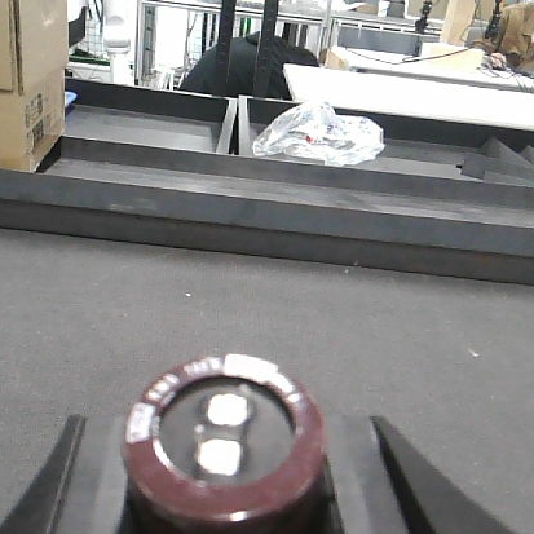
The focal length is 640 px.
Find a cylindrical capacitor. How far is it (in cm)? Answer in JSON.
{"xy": [224, 433], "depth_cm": 9.7}
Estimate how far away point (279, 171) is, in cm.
100.4
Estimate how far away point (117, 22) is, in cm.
202.2
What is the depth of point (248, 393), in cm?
10.3
